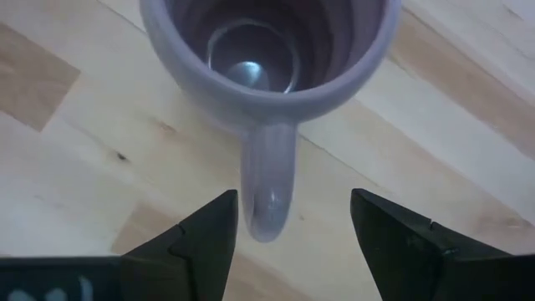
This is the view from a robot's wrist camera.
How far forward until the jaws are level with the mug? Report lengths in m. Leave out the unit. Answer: 0.100
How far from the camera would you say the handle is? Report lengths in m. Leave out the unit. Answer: 0.090
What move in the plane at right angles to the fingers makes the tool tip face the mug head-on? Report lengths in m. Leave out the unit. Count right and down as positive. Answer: [-0.010, -0.049]
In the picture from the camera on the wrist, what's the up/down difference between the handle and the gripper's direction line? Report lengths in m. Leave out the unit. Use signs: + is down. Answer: -0.027
